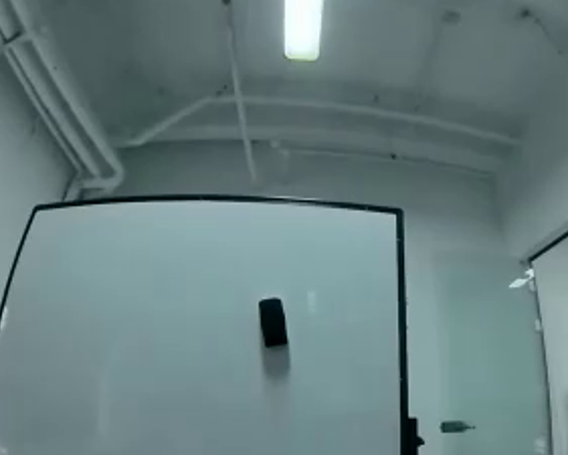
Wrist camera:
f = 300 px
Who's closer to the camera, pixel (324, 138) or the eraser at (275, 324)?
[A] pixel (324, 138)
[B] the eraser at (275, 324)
[B]
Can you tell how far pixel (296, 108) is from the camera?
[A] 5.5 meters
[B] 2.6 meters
[B]
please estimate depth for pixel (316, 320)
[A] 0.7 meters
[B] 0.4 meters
[A]
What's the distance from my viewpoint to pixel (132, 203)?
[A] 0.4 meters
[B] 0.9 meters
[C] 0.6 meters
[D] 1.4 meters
[B]
